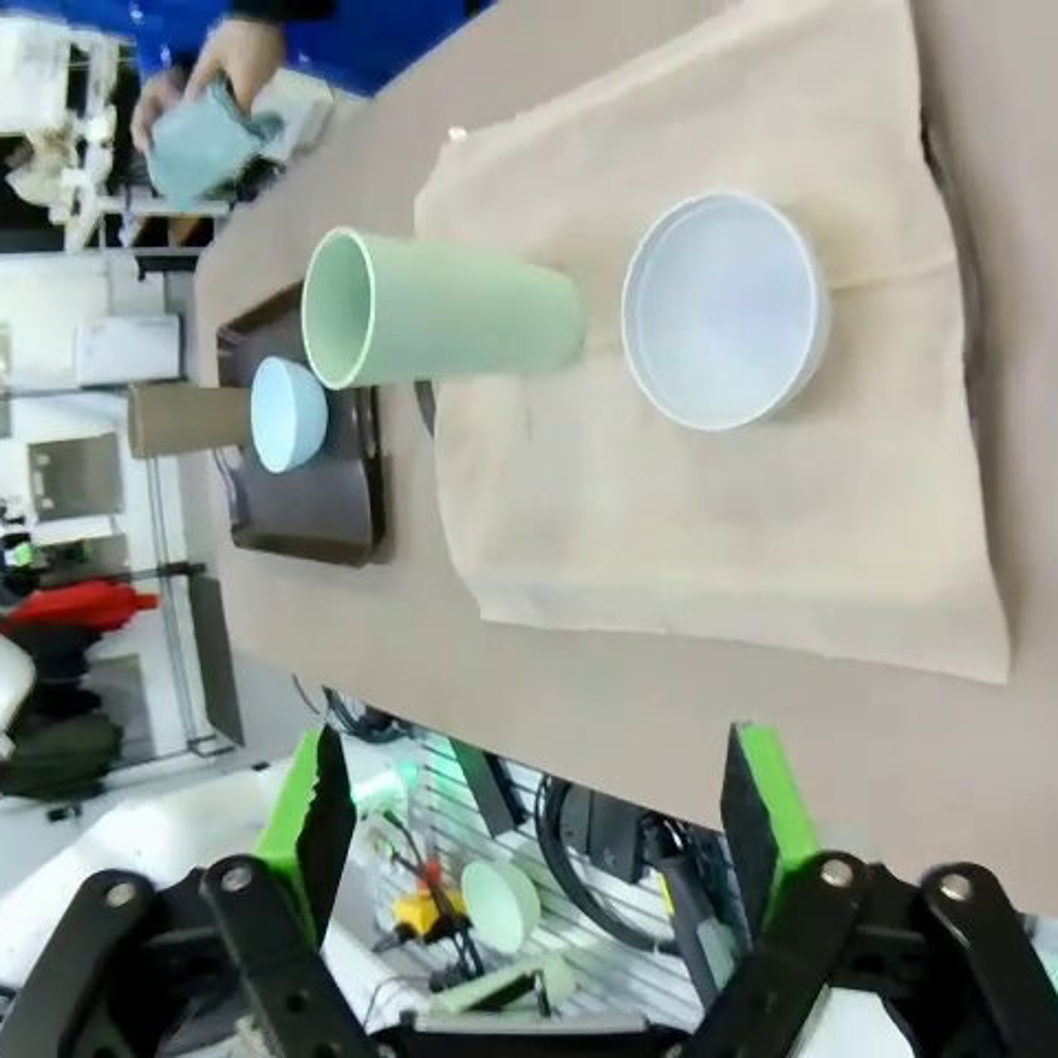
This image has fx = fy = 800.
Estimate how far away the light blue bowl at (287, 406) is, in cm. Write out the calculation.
Real size ≈ 10.2 cm
Edges: (289, 362), (289, 468)
Apparent size = 468 - 362 = 106 px
Distance = focal length * real size / apparent size = 800 * 10.2 / 106 = 77.0 cm
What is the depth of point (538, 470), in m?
0.544
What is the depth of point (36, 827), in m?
3.475
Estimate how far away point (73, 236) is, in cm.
291.8
